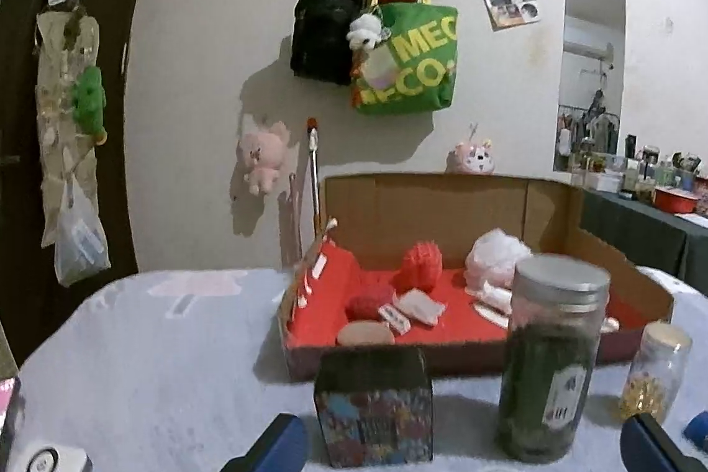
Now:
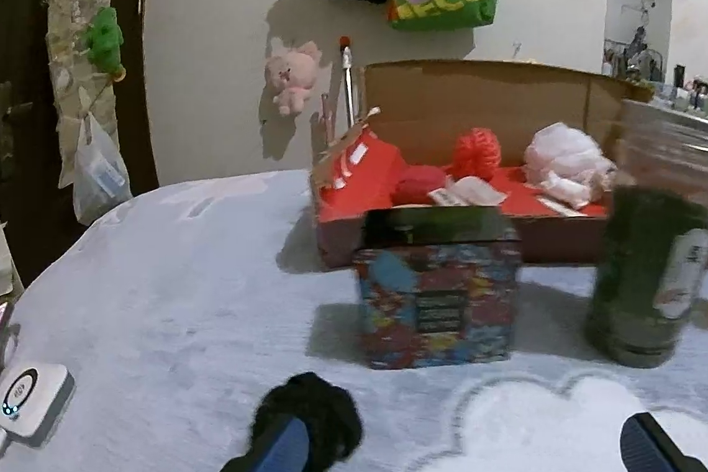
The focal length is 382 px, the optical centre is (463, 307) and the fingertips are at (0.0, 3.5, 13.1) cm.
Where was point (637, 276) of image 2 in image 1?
[527, 400]
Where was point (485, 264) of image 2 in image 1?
[408, 401]
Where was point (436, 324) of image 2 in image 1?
[375, 439]
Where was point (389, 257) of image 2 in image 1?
[337, 397]
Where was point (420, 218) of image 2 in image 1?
[360, 364]
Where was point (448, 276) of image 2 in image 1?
[381, 409]
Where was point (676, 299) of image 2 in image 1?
[560, 415]
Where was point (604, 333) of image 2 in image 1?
[507, 439]
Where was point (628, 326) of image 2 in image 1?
[523, 436]
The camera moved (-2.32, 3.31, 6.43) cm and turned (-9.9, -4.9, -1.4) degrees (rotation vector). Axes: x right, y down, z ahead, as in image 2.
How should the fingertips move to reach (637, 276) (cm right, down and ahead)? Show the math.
Same point in image 1: (527, 400)
Lens distortion: too large to triangulate
Depth ~ 16.2 cm
Right of the camera ~ 8.0 cm
Down from the camera ~ -1.4 cm
Offset = (right, down, depth) - fingertips = (8.0, -1.4, 16.2) - (0.0, 3.5, 13.1) = (8.0, -4.9, 3.1) cm
If I closed now, would that point be between the fingertips? no
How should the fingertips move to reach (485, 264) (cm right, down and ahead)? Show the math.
Same point in image 1: (408, 401)
Lens distortion: small
Corrected for the turn = (408, 401) rotated by (9.9, 4.9, 1.4) degrees = (441, 332)
Disparity in y = 332 - 264 = 68 px
Pixels from centre = 332 - 307 = 25 px
Depth = (focal length * move down - pixels from centre * move ahead) / disparity = (382 * 3.31 - 25 * 6.43) / 68 = (1264.42 - 160.75) / 68 = 1103.67 / 68 = 16.2 cm
Right of the camera = (x - centre x) * depth / focal length = (485 - 463) * 16.2 / 382 = 0.9 cm
Down from the camera = (y - centre y) * depth / focal length = (264 - 307) * 16.2 / 382 = -1.8 cm
Offset = (right, down, depth) - fingertips = (0.9, -1.8, 16.2) - (0.0, 3.5, 13.1) = (0.9, -5.3, 3.1) cm
If I closed now, would that point be between the fingertips? no
